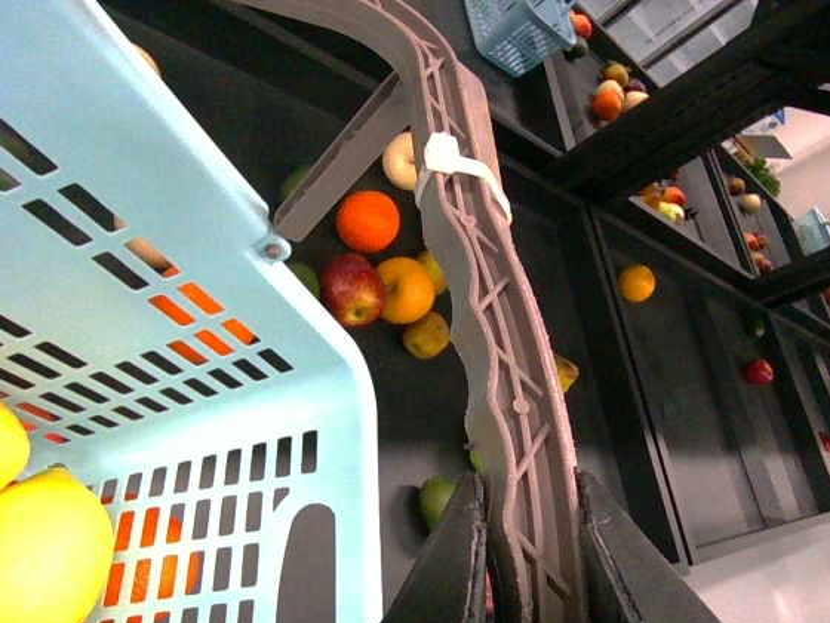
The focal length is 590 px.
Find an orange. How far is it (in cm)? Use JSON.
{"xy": [366, 218], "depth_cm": 71.6}
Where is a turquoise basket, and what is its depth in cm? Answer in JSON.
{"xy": [196, 389], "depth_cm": 30.0}
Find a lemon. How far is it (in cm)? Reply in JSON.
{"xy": [37, 552], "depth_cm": 25.7}
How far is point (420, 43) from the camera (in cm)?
14.7
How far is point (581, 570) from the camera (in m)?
0.081
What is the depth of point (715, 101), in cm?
98.8
